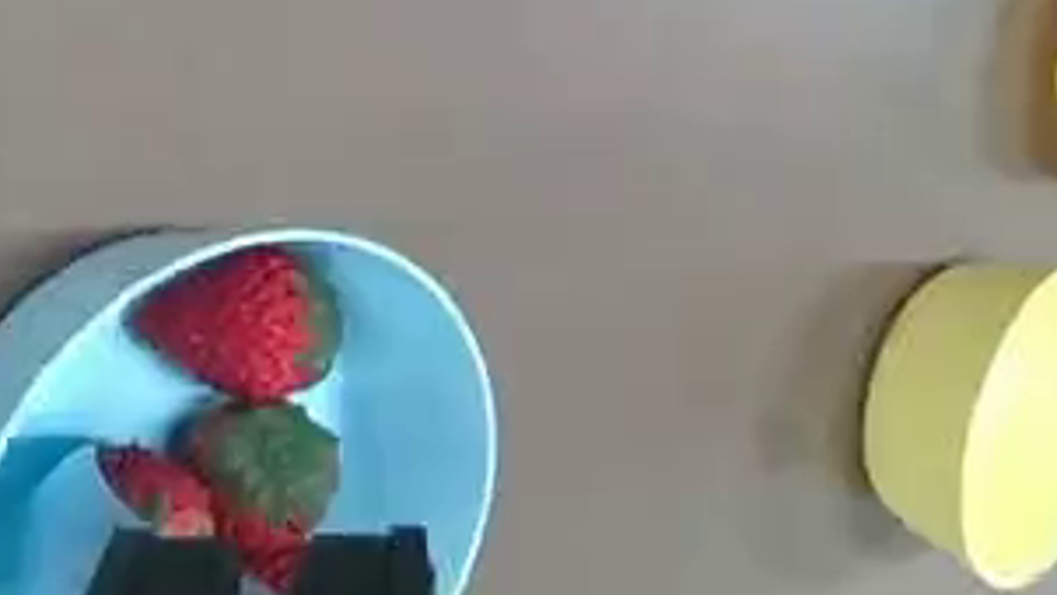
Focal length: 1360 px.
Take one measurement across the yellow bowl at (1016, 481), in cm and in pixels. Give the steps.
Real span ≈ 10.1 cm
Edge pixels: (958, 559), (1031, 267)
Span in the image = √((1031 − 958)² + (559 − 267)²) = 301 px
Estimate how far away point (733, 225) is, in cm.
41.5
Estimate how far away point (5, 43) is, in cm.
26.1
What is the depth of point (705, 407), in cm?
42.2
